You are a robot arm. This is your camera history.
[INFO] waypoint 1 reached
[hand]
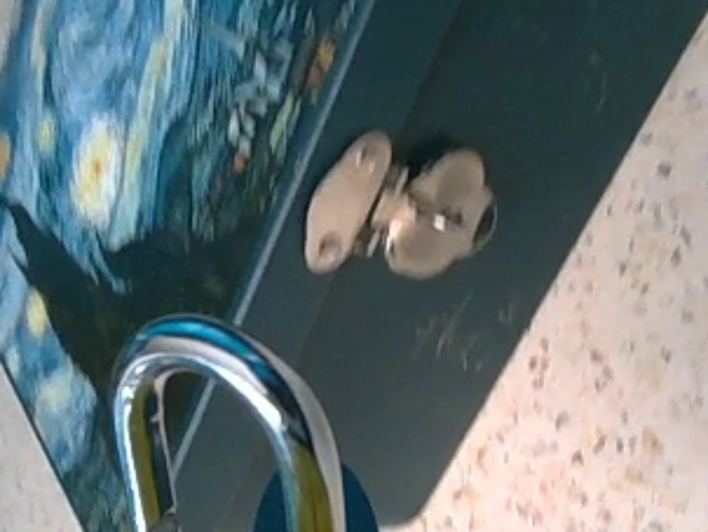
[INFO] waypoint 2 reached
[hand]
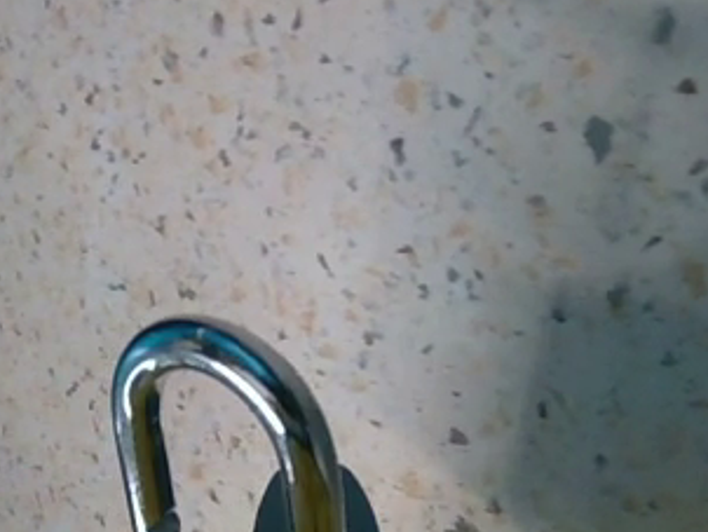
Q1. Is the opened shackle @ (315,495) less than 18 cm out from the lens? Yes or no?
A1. Yes

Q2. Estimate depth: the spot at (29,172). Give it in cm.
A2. 19.5

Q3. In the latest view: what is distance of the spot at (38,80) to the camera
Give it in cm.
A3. 18.5

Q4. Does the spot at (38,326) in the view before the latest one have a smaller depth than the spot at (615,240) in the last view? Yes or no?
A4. No

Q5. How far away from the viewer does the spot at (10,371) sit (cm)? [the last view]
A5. 21.8

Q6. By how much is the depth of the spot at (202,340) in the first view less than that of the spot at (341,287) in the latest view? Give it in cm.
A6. 4.7

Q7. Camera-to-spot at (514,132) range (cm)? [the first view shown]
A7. 15.8

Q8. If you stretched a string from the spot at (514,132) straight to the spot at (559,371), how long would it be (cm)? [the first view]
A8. 5.5

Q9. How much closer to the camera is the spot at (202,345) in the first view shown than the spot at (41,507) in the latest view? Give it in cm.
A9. 13.7

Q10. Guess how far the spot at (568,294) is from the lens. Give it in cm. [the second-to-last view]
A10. 18.8

